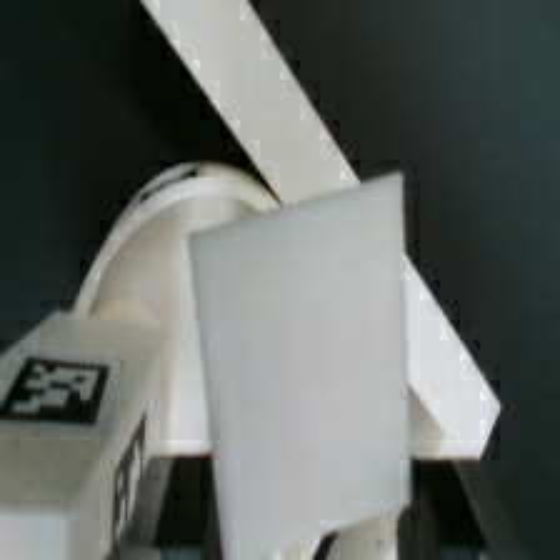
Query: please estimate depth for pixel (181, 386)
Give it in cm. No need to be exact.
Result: 16 cm
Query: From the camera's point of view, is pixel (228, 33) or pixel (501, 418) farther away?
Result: pixel (501, 418)
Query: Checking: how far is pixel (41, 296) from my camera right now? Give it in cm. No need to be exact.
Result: 15 cm
